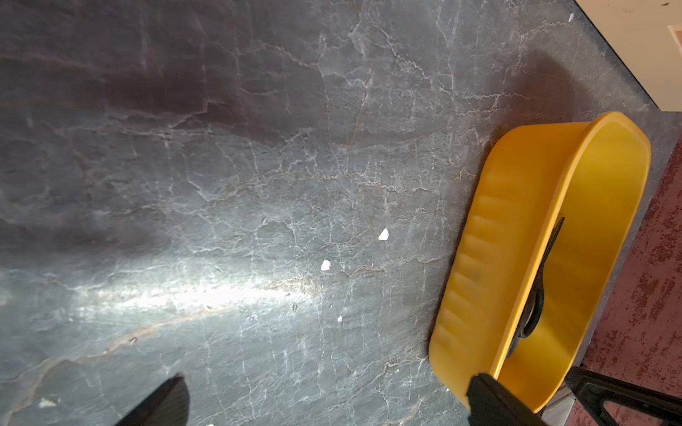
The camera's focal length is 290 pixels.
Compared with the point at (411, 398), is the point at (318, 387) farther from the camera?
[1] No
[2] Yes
1
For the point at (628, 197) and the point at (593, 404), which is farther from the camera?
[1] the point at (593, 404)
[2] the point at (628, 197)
2
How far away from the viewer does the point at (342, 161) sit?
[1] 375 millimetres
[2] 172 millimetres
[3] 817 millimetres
2
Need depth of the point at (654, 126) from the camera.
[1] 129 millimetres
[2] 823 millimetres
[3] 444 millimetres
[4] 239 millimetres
3
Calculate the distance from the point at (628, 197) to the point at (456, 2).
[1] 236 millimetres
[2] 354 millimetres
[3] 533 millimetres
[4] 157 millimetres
1
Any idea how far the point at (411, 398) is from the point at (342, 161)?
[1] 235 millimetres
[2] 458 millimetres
1
